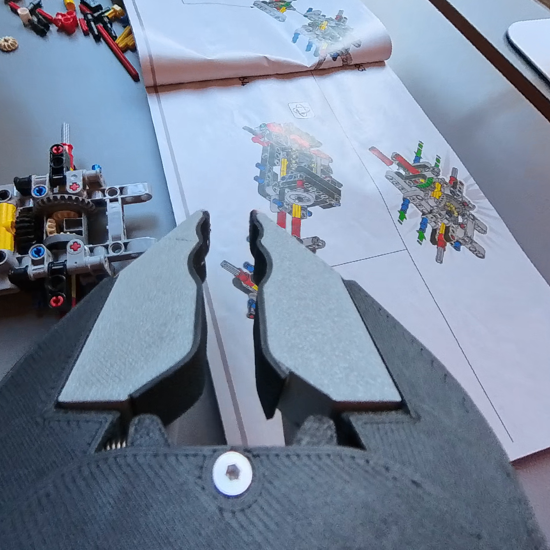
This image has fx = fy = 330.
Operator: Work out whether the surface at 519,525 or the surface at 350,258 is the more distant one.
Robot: surface at 350,258
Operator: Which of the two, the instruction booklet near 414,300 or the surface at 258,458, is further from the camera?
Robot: instruction booklet near 414,300
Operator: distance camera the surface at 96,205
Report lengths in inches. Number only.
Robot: 6.2
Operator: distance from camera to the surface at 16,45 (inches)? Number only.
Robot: 7.8
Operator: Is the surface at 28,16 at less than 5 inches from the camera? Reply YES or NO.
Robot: NO.
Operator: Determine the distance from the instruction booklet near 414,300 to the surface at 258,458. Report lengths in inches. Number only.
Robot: 6.1
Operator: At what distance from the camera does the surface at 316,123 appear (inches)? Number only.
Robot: 8.8
